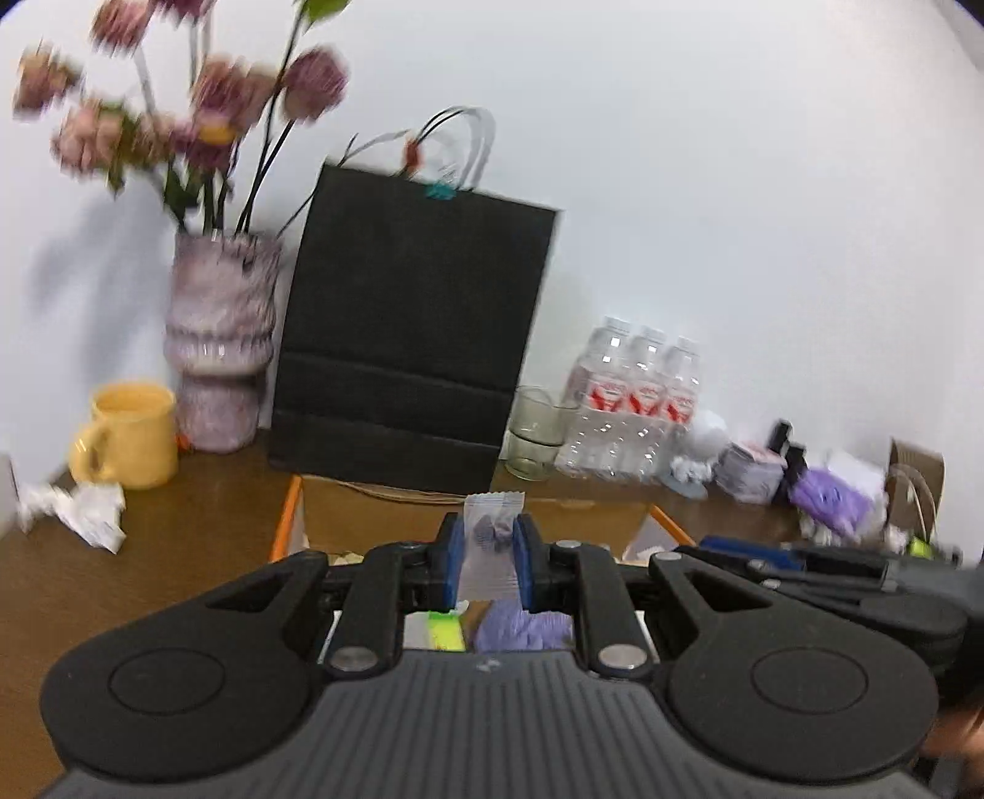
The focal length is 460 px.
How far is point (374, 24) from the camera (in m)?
0.415
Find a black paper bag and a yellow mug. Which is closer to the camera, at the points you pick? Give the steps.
Black paper bag: at (412, 343), depth ≈ 46.4 cm
Yellow mug: at (128, 436), depth ≈ 32.6 cm
Compare the depths: 32.6 < 46.4
Closer: yellow mug
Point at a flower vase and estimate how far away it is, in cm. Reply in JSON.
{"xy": [215, 343], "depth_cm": 40.5}
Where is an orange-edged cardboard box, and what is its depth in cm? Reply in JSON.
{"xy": [288, 523], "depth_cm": 27.2}
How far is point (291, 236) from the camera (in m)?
0.481
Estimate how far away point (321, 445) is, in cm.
47.3
